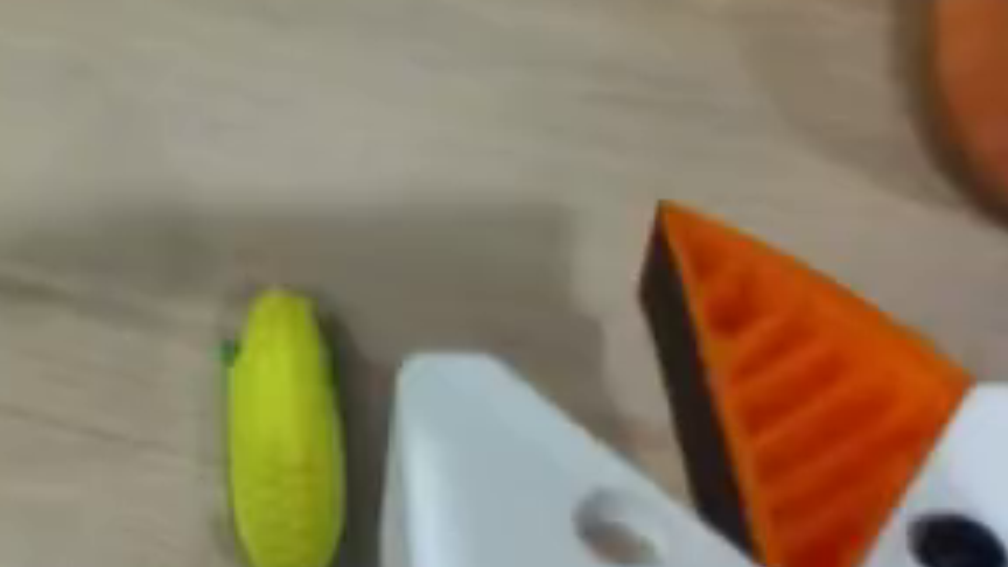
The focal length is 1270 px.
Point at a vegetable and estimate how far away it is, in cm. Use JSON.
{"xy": [288, 446], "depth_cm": 34.6}
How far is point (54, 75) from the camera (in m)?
0.394
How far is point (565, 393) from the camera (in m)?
0.385
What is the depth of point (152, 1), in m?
0.399
